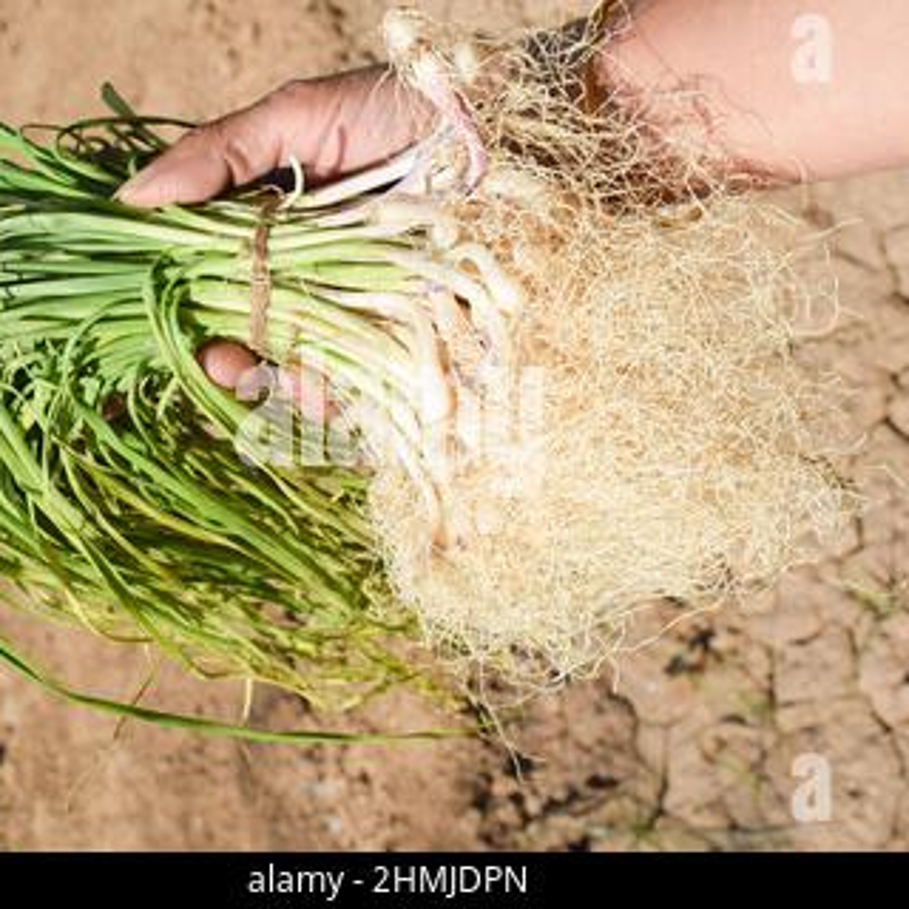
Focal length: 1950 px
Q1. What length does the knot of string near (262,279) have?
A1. 0.058m

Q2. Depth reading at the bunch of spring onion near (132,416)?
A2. 0.743m

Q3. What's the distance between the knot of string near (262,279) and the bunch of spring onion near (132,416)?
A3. 0.086m

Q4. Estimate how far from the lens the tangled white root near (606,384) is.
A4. 0.663m

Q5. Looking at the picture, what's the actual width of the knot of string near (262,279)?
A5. 0.006m

